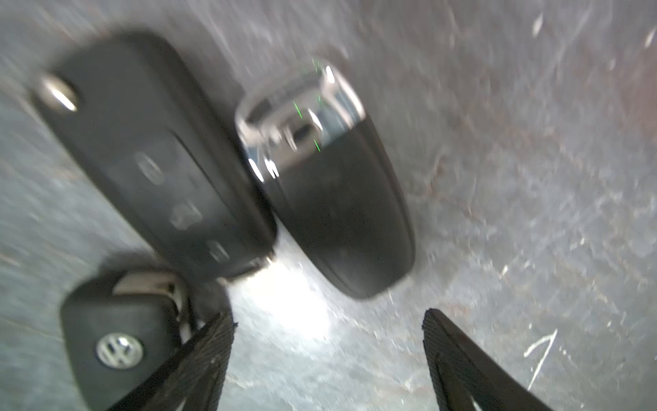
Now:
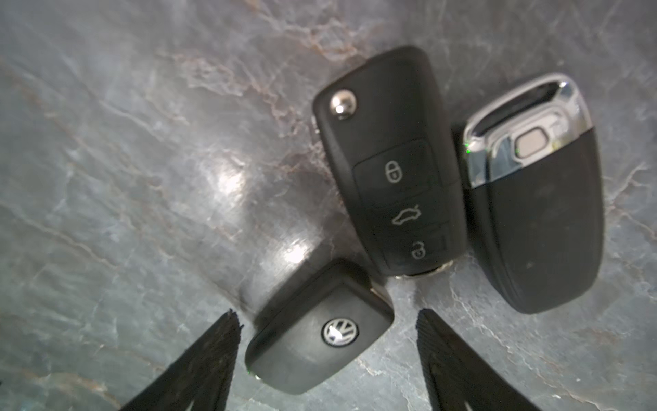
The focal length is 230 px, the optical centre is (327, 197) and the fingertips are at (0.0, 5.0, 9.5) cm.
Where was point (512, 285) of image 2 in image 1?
[337, 275]
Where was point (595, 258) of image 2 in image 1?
[406, 239]
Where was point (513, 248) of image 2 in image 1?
[321, 239]
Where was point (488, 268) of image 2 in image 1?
[310, 261]
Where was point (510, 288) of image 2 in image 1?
[336, 278]
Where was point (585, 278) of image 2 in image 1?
[404, 258]
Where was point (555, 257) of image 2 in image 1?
[368, 242]
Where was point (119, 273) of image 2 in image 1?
out of view
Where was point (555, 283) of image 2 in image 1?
[377, 267]
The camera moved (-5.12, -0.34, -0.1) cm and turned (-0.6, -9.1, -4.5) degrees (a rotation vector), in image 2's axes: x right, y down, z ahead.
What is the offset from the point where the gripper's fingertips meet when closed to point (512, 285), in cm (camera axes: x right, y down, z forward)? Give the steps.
Same point in image 1: (337, 275)
Lens distortion: small
With the camera's turn undone = (337, 275) rotated by (0.6, 9.1, 4.5) degrees = (368, 276)
Shift in x = 368 − 512 = -144 px
Pixels from centre = 368 − 327 = 41 px
Depth = (focal length × move right − pixels from centre × move ahead) ÷ shift = (230 × (-5.12) − 41 × (-0.1)) ÷ (-144) = (-1177.6 − (-4.1)) ÷ (-144) = -1173.5 ÷ (-144) = 8.1 cm
Right of the camera ≈ 6.5 cm
Down from the camera ≈ 2.9 cm
From the fingertips = (right, down, depth) − fingertips = (6.5, 2.9, 8.1) − (0.0, 5.0, 9.5) = (6.5, -2.1, -1.4) cm
Between the fingers? no
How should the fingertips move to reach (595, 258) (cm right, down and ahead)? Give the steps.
Same point in image 1: (406, 239)
Lens distortion: small
With the camera's turn undone = (406, 239) rotated by (0.6, 9.1, 4.5) degrees = (446, 247)
Shift in x = 446 − 595 = -149 px
Pixels from centre = 446 − 327 = 119 px
Depth = (focal length × move right − pixels from centre × move ahead) ÷ shift = (230 × (-5.12) − 119 × (-0.1)) ÷ (-149) = (-1177.6 − (-11.9)) ÷ (-149) = -1165.7 ÷ (-149) = 7.8 cm
Right of the camera = (x − centre x) × depth ÷ focal length = (595 − 327) × 7.8 ÷ 230 = 9.1 cm
Down from the camera = (y − centre y) × depth ÷ focal length = (258 − 197) × 7.8 ÷ 230 = 2.1 cm
From the fingertips = (right, down, depth) − fingertips = (9.1, 2.1, 7.8) − (0.0, 5.0, 9.5) = (9.1, -2.9, -1.7) cm
Between the fingers? no
